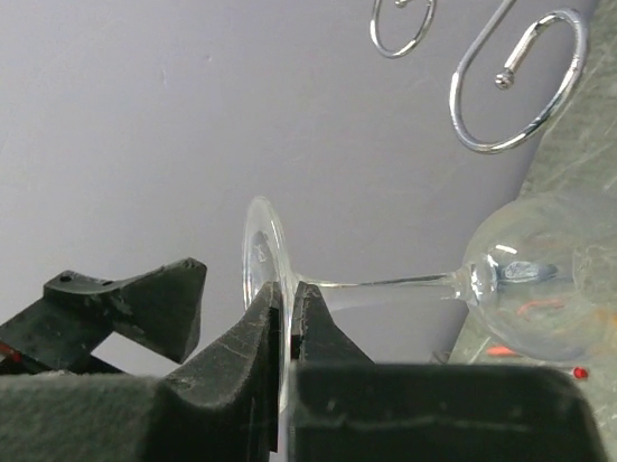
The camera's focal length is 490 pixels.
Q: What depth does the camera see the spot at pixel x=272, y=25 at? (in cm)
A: It's roughly 52.5 centimetres from the lens.
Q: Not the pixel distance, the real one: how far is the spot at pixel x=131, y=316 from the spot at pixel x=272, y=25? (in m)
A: Close to 0.370 metres.
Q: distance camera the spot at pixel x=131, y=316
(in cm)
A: Maybe 28.3 centimetres.
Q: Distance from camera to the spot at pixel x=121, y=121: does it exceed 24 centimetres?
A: yes
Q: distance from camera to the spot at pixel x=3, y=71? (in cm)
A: Roughly 48.8 centimetres from the viewpoint.
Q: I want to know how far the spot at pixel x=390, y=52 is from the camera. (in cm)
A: 55.7 centimetres.
